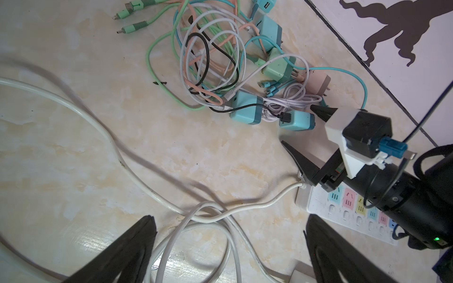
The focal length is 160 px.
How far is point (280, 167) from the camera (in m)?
0.292
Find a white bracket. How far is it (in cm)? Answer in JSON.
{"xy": [334, 122], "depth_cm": 17.0}
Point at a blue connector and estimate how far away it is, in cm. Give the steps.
Location: (392, 147)
Endpoints: (389, 155), (395, 140)
Span in pixels = √((395 - 389)² + (155 - 140)²) = 16 px
Physical span ≈ 1.5 cm
Distance = focal length × physical span / span in pixels = 160 × 1.5 / 16 = 15.0 cm
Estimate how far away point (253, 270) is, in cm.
26.0
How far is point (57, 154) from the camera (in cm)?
17.8
